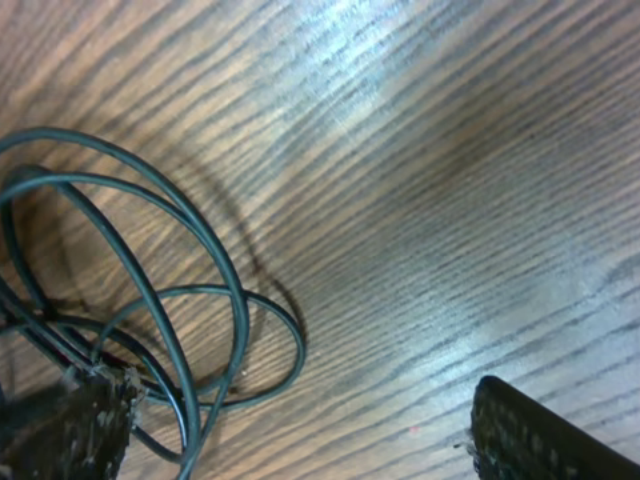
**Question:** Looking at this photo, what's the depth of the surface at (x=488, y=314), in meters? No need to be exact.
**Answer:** 0.15m

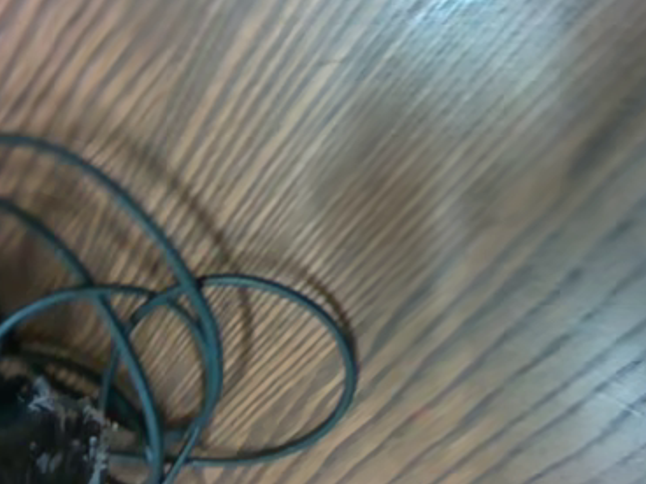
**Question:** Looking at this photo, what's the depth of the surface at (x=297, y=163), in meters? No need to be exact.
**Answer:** 0.16m

